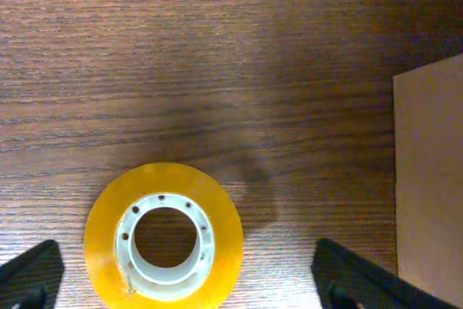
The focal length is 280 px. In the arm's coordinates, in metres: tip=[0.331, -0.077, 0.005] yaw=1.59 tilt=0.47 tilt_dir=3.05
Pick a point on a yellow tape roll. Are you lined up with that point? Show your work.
Yellow tape roll: at (226, 245)
Where the gripper would land: (187, 247)
Gap right in the image ≈ 0.013 m
Gap up in the image ≈ 0.004 m
Image right, in the arm's axes = (cos(yaw), sin(yaw)) = (cos(1.59), sin(1.59)) = (-0.019, 1.000)
Image up, in the arm's axes = (-sin(yaw), cos(yaw)) = (-1.000, -0.019)
Move = gap right × image right + gap up × image up = 0.013 × (-0.019, 1.000) + 0.004 × (-1.000, -0.019) = (-0.004, 0.013) m
New position = tip + move = (0.331, -0.077) + (-0.004, 0.013) = (0.327, -0.064) m
Length of the move = √((-0.004)² + 0.013²) = 0.014 m
Lined up (within 0.02 m)? 0.014 < 0.02, so yes
